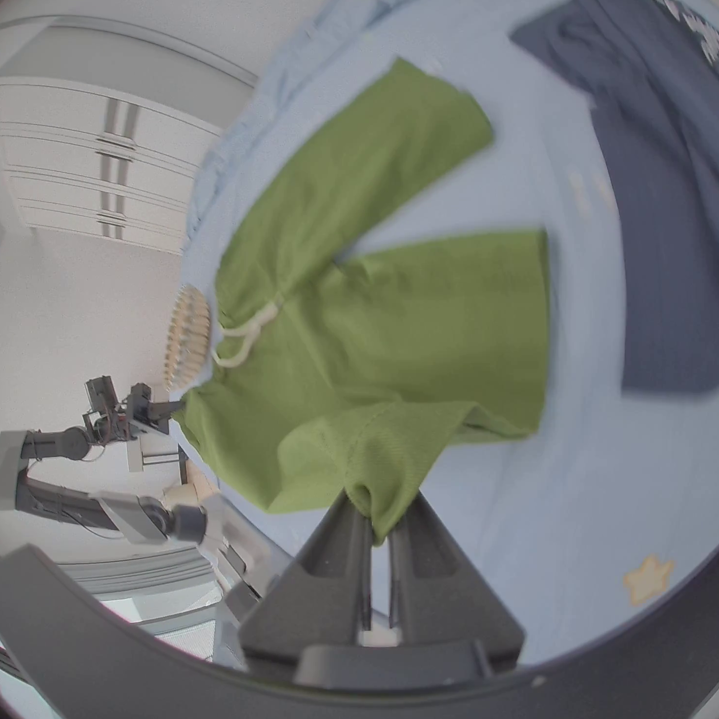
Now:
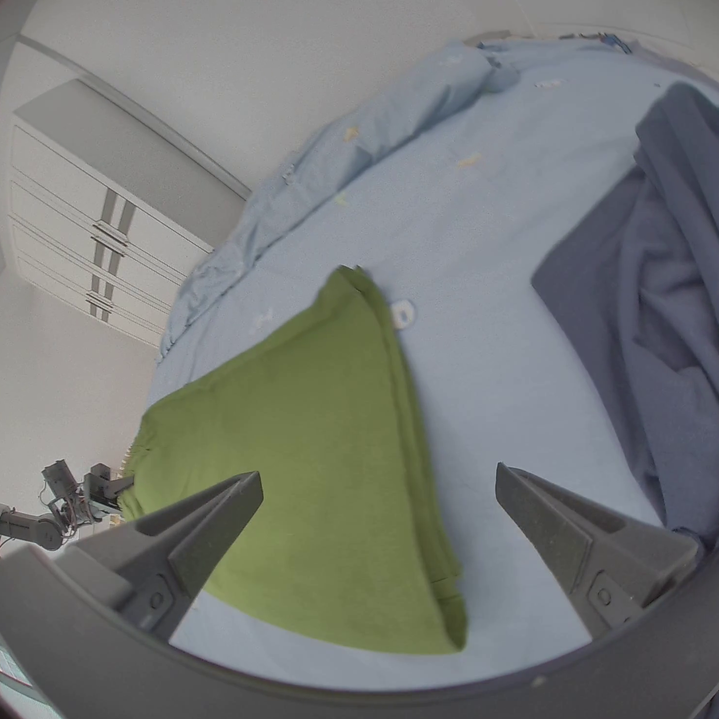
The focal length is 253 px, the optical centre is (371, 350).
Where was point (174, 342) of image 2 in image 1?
[202, 215]
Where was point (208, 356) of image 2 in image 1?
[253, 184]
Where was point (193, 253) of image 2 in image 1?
[205, 139]
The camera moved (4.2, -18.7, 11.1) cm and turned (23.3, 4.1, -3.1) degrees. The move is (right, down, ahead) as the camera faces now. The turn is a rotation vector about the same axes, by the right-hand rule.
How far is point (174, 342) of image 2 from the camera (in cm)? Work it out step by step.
Match in image 1: (202, 215)
Lens distortion: too large to triangulate
Depth by eye ≈ 87.5 cm
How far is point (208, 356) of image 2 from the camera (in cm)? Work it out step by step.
Match in image 1: (253, 184)
Lens distortion: too large to triangulate
Depth by eye ≈ 46.7 cm
